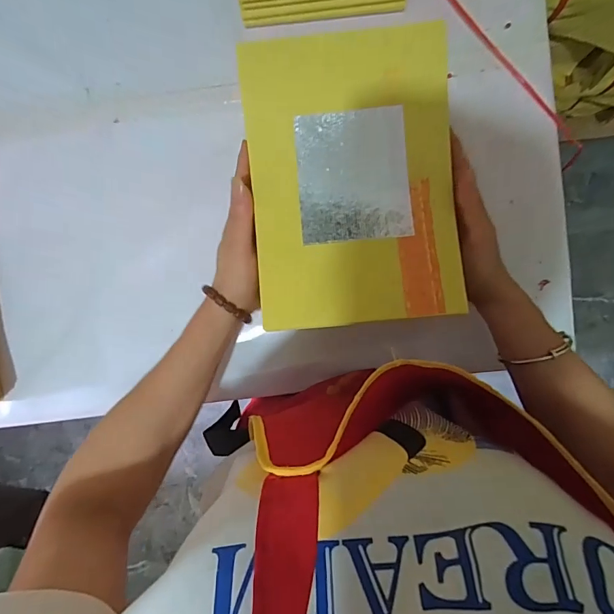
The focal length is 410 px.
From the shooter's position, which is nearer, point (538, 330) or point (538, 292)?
point (538, 330)

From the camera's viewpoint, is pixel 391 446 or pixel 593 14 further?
pixel 593 14

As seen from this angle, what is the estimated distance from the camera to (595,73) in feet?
2.679

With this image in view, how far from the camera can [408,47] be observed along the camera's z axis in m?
0.314

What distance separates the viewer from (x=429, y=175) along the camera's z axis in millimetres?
331

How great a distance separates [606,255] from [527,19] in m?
1.226

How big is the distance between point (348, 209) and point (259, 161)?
0.083m

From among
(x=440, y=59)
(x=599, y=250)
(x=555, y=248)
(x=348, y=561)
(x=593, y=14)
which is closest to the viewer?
(x=348, y=561)

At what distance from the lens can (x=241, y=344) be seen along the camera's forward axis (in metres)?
0.428

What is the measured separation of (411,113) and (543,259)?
0.209 meters

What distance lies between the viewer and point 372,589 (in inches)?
6.04

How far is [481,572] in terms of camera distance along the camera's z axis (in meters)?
0.147

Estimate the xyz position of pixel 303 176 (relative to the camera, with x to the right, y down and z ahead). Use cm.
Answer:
(-0.2, -10.6, 33.3)

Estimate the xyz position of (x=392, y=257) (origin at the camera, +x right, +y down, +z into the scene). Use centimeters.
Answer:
(6.7, -3.9, 32.3)

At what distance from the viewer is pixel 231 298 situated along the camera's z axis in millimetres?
351

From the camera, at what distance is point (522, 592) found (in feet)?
0.479

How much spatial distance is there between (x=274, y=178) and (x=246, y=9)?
0.633 feet

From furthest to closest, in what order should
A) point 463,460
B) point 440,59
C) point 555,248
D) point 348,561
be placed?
point 555,248
point 440,59
point 463,460
point 348,561

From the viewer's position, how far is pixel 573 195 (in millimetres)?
1281

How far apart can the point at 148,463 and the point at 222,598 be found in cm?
18.9

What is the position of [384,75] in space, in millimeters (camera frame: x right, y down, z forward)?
(61, -181, 321)

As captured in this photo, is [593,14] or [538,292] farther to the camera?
[593,14]

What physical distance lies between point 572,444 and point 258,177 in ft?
1.062
